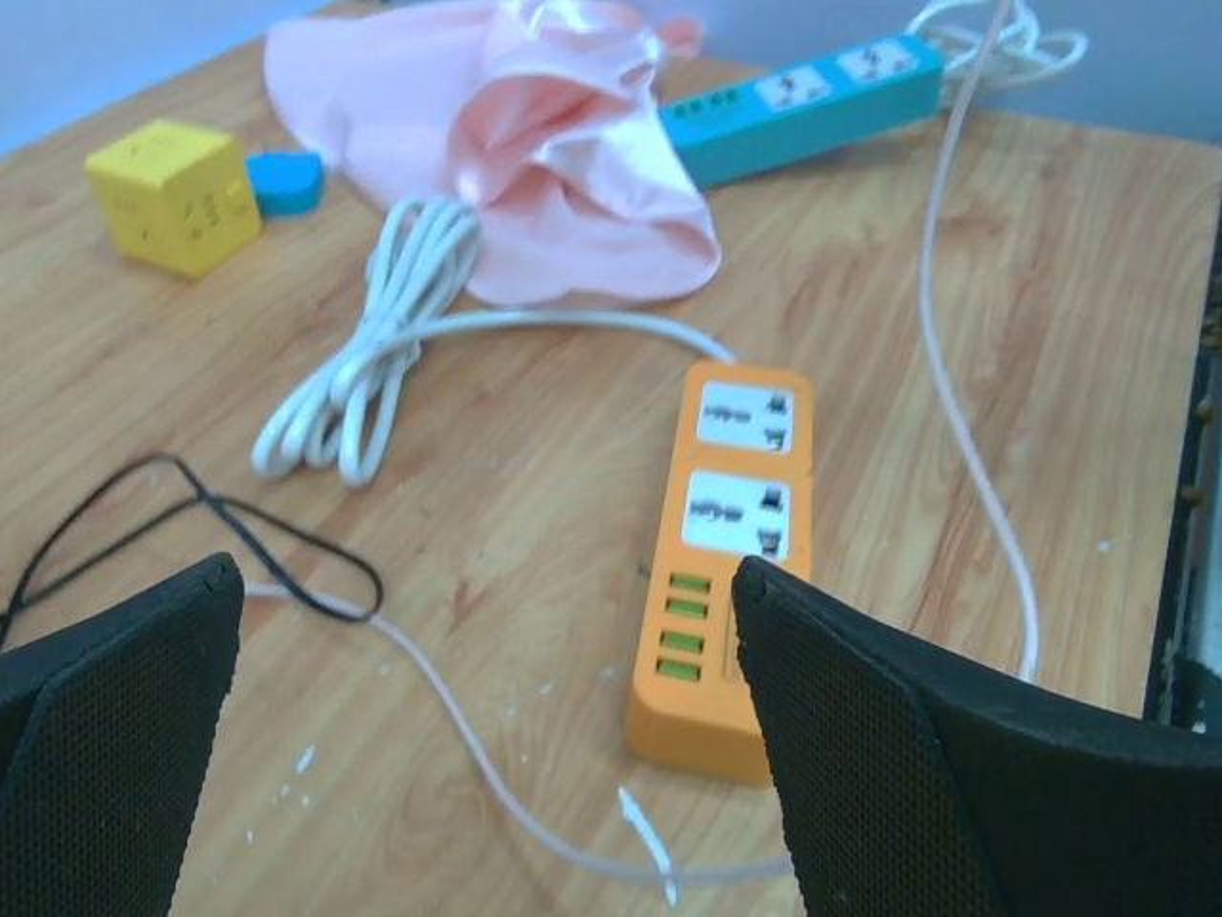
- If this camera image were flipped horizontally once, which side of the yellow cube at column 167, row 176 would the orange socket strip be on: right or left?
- Left.
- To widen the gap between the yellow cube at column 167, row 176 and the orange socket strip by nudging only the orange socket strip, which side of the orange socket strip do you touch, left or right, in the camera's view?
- Left.
